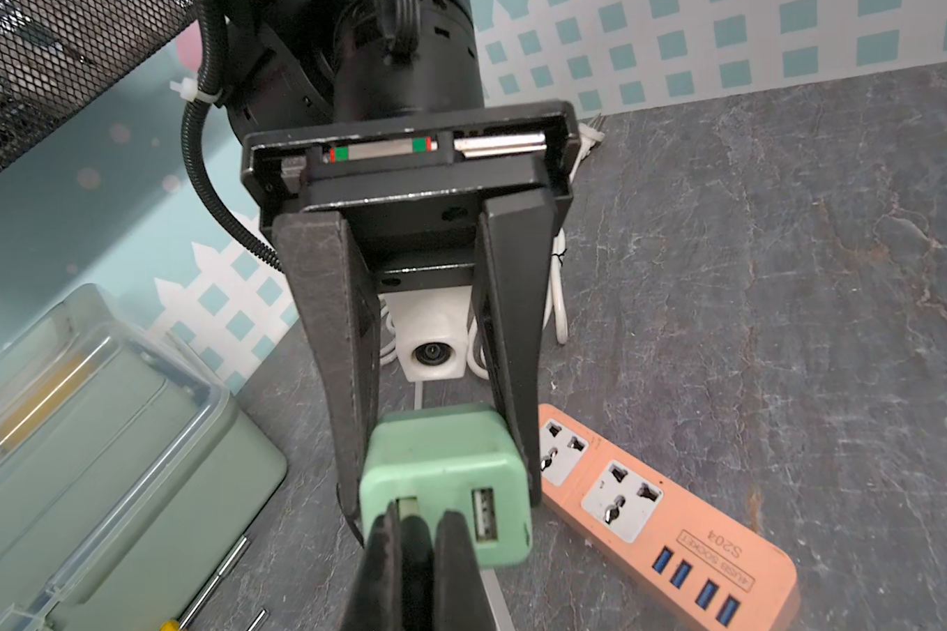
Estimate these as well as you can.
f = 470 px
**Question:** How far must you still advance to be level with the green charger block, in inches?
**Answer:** About 0.6 in.

